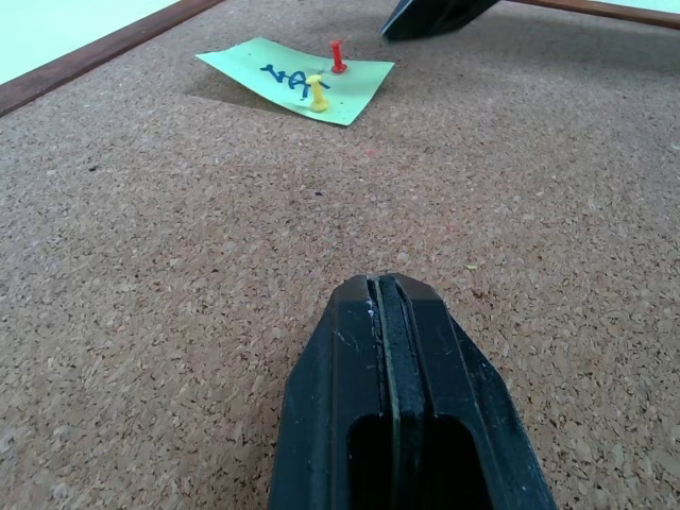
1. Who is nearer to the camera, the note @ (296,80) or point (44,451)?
point (44,451)
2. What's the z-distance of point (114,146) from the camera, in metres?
0.153
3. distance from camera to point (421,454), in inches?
2.4
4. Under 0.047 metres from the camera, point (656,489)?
no
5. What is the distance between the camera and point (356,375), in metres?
0.065
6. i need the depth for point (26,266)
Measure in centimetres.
11.5
